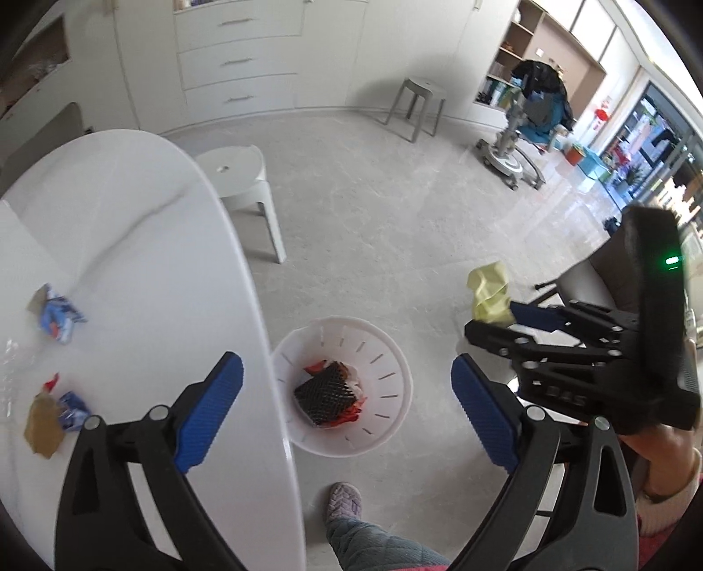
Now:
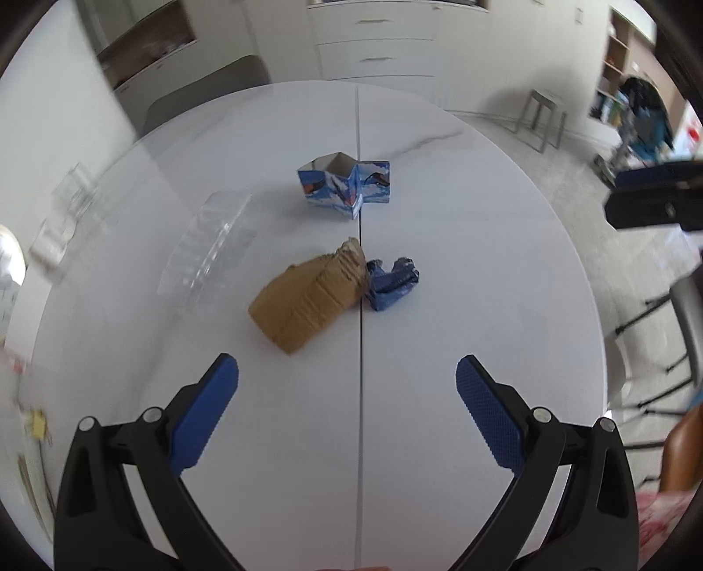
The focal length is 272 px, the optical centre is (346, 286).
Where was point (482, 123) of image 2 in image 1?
[348, 117]
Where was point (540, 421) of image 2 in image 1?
on the gripper
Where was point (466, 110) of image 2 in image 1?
[332, 105]
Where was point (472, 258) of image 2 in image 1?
[135, 384]
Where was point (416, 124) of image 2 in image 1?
[145, 193]
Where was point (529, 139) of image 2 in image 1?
[401, 129]
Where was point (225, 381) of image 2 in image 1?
on the gripper
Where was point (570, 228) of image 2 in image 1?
[438, 220]
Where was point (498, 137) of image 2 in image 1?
[363, 131]
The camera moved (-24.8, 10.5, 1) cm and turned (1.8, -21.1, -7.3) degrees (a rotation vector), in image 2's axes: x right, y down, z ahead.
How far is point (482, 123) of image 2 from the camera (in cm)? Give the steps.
Same point in image 1: (348, 117)
Lens distortion: too large to triangulate
Estimated depth ≈ 163.9 cm
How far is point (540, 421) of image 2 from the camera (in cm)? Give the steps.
Same point in image 1: it moves with the camera, so can't triangulate
Estimated depth ≈ 6.1 cm
